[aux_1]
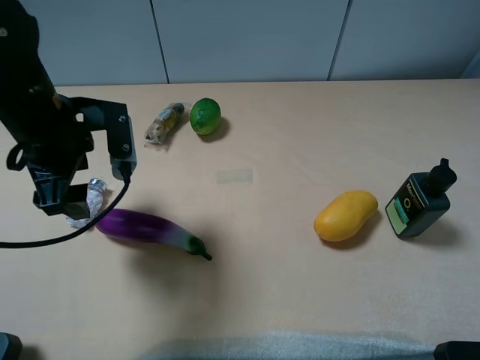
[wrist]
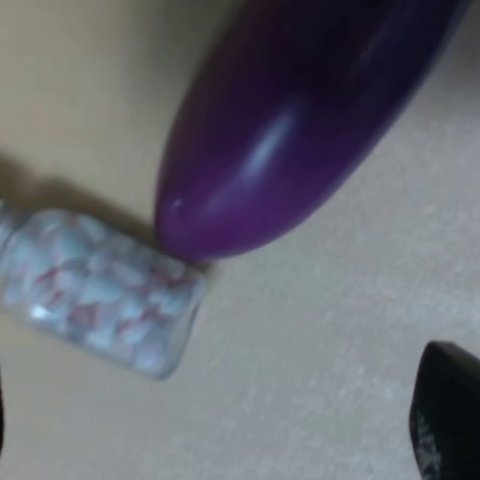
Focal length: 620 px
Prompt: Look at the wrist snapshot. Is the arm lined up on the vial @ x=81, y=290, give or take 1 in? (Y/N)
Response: N

